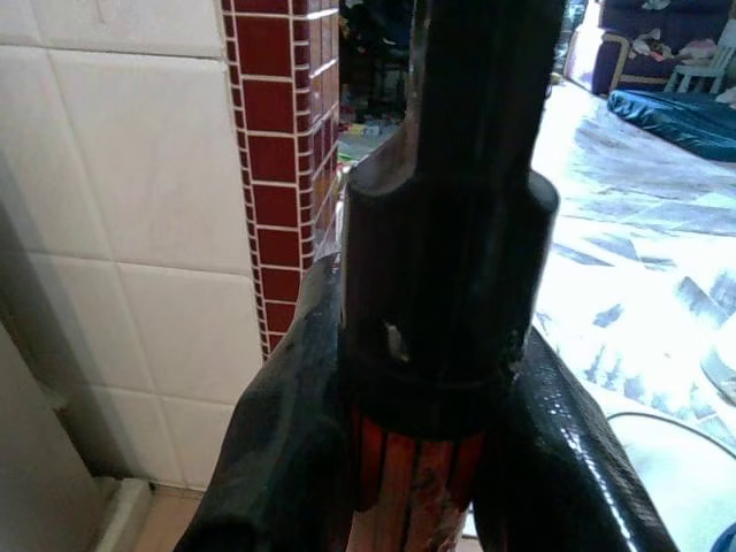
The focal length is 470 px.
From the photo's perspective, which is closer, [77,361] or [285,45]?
[285,45]

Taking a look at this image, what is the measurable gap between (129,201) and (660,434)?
1.050 metres

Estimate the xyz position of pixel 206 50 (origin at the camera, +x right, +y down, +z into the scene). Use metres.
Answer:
(-0.145, -0.197, 0.409)

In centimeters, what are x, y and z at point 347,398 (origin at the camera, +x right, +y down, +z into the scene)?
(-0.3, 1.6, 6.2)

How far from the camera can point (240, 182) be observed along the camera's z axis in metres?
0.477

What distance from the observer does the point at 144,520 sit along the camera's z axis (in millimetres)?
789

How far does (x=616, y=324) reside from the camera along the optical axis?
4.078 ft

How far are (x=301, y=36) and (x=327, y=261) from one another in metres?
0.352

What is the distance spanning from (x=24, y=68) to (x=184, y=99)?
0.524ft

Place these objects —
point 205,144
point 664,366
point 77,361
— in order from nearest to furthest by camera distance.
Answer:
1. point 205,144
2. point 77,361
3. point 664,366

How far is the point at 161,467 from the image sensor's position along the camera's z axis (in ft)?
2.797

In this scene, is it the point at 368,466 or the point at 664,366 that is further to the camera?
the point at 664,366

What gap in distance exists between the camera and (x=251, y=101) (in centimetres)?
41.9

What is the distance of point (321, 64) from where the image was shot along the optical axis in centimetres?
42.6

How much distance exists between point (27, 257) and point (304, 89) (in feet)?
1.474

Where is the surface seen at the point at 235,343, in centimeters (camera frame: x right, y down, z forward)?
(-18.3, 9.2, 62.9)

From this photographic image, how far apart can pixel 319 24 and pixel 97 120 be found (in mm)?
245

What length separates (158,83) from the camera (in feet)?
1.421

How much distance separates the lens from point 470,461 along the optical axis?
6.3 cm

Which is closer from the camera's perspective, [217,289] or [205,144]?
[205,144]

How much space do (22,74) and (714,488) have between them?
1206mm

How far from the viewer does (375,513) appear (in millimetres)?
68

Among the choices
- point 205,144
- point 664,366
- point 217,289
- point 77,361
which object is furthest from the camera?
point 664,366
